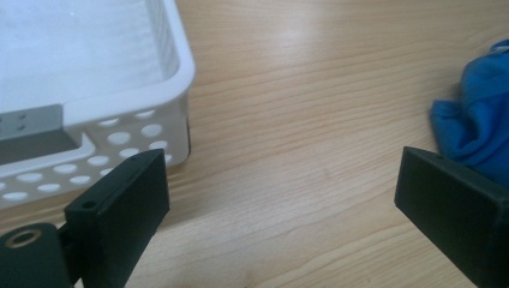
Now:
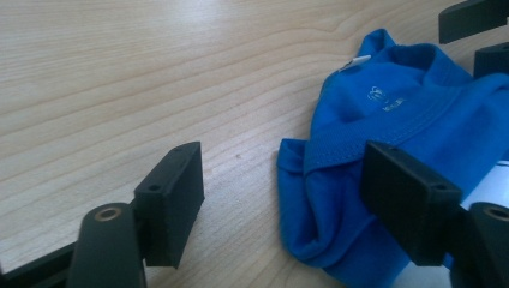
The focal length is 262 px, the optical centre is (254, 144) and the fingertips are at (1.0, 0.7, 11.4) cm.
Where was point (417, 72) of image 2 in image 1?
out of view
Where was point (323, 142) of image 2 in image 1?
[479, 87]
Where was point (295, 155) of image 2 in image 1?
[448, 108]
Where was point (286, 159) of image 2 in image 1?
[440, 109]
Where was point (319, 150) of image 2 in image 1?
[478, 90]
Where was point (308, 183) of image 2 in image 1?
[469, 110]
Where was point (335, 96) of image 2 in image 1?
[482, 68]
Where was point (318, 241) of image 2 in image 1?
[478, 140]
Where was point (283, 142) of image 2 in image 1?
[435, 102]
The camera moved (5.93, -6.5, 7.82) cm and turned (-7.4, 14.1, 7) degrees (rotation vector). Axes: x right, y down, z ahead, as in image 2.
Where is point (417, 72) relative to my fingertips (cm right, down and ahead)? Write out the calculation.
In image 1: out of view, so can't triangulate
Estimated depth ≈ 13.7 cm
Right of the camera = (x - centre x) · depth / focal length = (417 - 254) · 13.7 / 262 = 8.5 cm
Down from the camera = (y - centre y) · depth / focal length = (72 - 144) · 13.7 / 262 = -3.8 cm
From the fingertips = (right, down, depth) - fingertips = (8.5, -3.8, 13.7) - (1.0, 0.7, 11.4) = (7.5, -4.5, 2.3) cm
Is that point where the fingertips would close? no
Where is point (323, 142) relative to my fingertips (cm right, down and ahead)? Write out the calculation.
In image 1: (479, 87)
Lens distortion: small
With the camera's turn undone = (479, 87) rotated by (7.4, -14.1, -7) degrees = (382, 41)
Disparity in y = 41 - 142 = -101 px
Pixels from centre = 41 - 144 = -103 px
Depth = (focal length · move down - pixels from centre · move ahead) / disparity = (262 · (-6.5) - (-103) · 7.82) / (-101) = (-1703 - (-805.46)) / (-101) = -897.54 / (-101) = 8.9 cm
Right of the camera = (x - centre x) · depth / focal length = (323 - 254) · 8.9 / 262 = 2.3 cm
Down from the camera = (y - centre y) · depth / focal length = (142 - 144) · 8.9 / 262 = -0.1 cm
From the fingertips = (right, down, depth) - fingertips = (2.3, -0.1, 8.9) - (1.0, 0.7, 11.4) = (1.3, -0.8, -2.5) cm
Is that point where the fingertips would close? maybe
